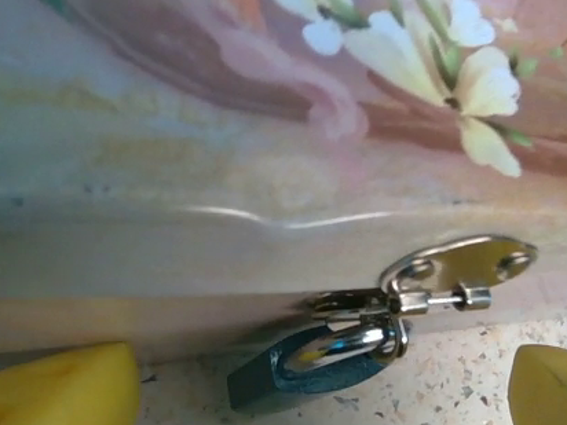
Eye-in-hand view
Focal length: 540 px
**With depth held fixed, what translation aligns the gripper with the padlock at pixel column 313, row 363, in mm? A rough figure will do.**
left 2 millimetres / up 5 millimetres

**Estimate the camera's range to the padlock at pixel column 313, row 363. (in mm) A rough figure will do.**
roughly 88 millimetres

